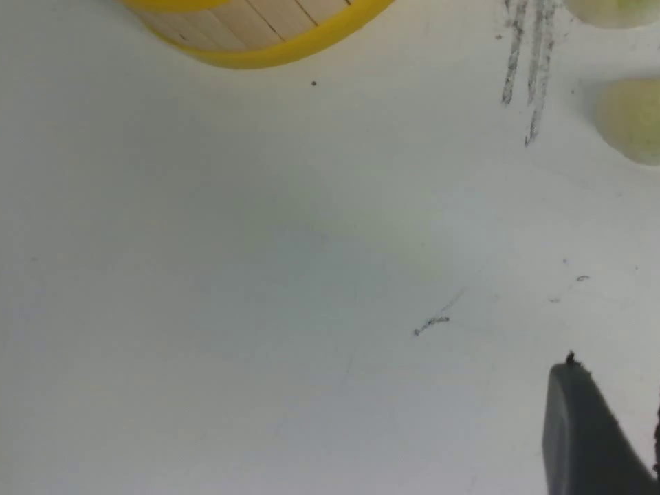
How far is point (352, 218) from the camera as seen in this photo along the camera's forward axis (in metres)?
0.269

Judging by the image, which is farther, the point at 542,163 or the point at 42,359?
the point at 42,359

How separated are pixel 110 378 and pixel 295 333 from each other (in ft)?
0.346

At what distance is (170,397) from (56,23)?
23.8 cm

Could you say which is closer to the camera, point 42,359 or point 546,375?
point 546,375

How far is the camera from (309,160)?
285mm

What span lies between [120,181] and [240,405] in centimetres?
13.9

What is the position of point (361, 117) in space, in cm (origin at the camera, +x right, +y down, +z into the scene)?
(1.4, -5.7, 27.7)

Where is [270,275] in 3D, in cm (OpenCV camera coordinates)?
(-2.7, 1.3, 28.2)

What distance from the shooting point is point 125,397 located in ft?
1.006

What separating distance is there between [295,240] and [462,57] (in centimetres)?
10.6

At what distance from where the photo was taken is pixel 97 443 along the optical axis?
30.9 centimetres

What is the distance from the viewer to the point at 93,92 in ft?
1.170

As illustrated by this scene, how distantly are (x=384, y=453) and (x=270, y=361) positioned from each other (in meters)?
0.065

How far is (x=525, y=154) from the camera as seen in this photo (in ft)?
0.785

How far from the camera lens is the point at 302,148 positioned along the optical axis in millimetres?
287

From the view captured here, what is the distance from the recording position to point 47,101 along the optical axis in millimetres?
373

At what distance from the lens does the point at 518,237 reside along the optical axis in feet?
0.768

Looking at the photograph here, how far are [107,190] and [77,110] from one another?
0.056m

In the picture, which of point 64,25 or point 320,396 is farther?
point 64,25

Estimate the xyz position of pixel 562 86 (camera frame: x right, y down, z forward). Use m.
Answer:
(0.090, -0.062, 0.237)
